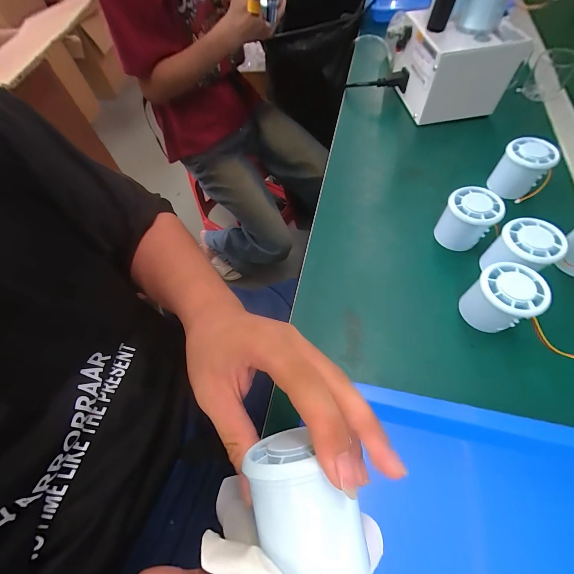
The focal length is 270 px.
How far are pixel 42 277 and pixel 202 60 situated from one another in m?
0.671

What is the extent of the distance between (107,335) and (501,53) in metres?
0.606

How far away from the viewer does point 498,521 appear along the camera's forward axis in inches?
9.18

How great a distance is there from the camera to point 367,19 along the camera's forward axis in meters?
0.645

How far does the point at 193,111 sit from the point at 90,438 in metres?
0.745

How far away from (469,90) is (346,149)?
0.643ft

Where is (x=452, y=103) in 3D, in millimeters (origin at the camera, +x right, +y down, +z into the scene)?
(267, -295, 437)

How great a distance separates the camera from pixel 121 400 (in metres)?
0.273

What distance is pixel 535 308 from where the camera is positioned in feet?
0.802

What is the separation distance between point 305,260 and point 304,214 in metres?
1.010

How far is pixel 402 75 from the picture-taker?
50.4 centimetres

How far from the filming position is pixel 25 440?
0.195m

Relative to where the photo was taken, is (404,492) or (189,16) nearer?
(404,492)

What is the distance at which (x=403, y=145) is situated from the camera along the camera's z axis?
17.90 inches

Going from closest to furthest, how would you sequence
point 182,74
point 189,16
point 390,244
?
1. point 390,244
2. point 189,16
3. point 182,74

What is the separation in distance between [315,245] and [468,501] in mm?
314

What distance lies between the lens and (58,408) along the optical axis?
0.220 meters

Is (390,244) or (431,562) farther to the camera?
(390,244)

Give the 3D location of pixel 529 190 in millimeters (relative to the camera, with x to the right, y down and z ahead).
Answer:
(329, -131, 368)

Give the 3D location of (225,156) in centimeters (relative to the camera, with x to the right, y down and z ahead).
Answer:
(-17.1, -36.0, 74.9)

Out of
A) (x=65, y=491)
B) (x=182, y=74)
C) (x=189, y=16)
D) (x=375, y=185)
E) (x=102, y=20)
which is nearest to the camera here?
(x=65, y=491)

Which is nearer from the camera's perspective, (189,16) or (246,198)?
(189,16)

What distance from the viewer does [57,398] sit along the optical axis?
0.223 m
